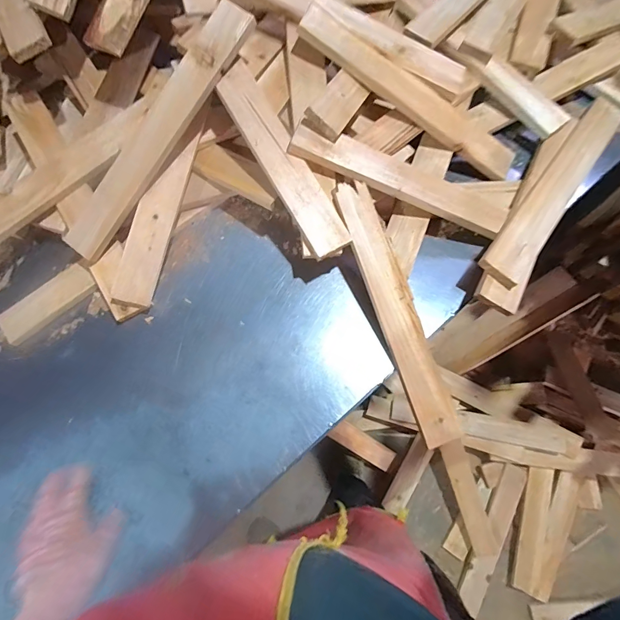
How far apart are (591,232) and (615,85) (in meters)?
0.319

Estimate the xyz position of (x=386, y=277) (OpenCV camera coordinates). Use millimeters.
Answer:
(130, -56, 621)

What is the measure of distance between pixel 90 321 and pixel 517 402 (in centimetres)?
127.4

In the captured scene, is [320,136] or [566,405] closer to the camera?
[320,136]

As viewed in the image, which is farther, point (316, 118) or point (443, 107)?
point (443, 107)

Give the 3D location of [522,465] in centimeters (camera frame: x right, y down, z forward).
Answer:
(69.8, 51.1, 122.4)

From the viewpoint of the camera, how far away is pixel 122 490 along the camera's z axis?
1.937ft

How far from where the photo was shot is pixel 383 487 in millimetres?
1245

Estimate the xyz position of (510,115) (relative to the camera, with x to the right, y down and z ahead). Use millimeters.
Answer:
(433, -421, 785)

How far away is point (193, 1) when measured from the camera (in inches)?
26.03

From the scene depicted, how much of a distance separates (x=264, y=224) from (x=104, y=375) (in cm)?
41.7

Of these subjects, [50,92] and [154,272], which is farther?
[50,92]

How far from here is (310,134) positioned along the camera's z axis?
618 millimetres

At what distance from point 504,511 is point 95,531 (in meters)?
1.227

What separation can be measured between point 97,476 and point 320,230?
0.557 metres

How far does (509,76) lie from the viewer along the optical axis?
0.772 metres

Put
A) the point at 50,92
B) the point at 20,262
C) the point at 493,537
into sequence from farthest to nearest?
the point at 493,537
the point at 50,92
the point at 20,262

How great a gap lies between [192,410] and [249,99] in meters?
0.561

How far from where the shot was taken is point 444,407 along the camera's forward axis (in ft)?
2.062

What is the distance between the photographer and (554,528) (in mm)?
1202

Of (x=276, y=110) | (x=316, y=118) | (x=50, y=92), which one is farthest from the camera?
(x=50, y=92)

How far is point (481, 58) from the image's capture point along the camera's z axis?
2.511 ft

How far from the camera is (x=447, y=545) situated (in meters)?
1.211
